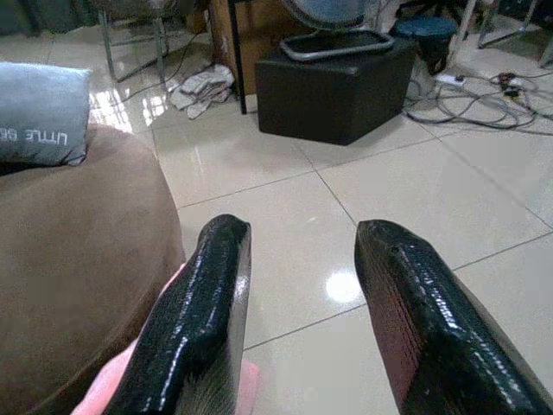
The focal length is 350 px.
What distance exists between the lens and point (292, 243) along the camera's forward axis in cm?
100.0

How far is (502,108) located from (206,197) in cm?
123.3

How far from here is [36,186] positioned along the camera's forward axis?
63.5 cm

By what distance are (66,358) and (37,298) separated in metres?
0.096

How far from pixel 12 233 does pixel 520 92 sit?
1808 millimetres

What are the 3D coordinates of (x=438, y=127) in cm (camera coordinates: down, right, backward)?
(-29.7, 62.7, -135.5)

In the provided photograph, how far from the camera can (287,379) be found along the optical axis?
75.9 cm

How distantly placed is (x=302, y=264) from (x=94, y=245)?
54.8 centimetres

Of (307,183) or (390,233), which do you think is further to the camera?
(307,183)

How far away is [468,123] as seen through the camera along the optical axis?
4.470 ft

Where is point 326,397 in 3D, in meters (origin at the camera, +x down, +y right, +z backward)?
(0.400, 0.104, -0.730)

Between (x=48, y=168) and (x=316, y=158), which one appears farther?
(x=316, y=158)

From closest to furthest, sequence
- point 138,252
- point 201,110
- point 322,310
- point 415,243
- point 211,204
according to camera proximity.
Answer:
point 415,243, point 138,252, point 322,310, point 211,204, point 201,110

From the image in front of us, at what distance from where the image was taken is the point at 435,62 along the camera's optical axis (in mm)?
1410

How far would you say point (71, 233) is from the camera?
22.01 inches

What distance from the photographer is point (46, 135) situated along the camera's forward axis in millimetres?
667

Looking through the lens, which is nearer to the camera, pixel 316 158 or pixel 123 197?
pixel 123 197

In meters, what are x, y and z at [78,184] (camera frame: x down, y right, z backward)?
(-0.036, -0.361, -0.641)

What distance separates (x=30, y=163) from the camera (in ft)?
2.252

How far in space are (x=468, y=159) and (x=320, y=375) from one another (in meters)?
0.900

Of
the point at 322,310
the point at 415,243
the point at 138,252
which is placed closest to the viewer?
the point at 415,243

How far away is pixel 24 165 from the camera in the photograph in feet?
2.255
